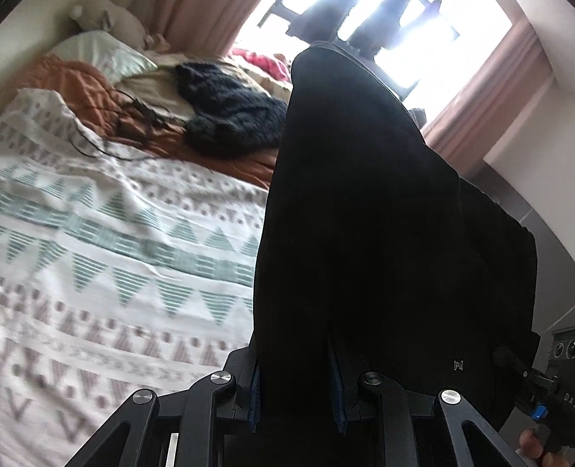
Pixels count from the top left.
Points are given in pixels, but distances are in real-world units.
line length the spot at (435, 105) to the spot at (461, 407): 207.0 cm.
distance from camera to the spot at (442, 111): 141.1 cm.
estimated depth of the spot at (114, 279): 36.7 cm.
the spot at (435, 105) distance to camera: 153.2 cm.
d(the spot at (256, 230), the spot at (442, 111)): 159.0 cm.
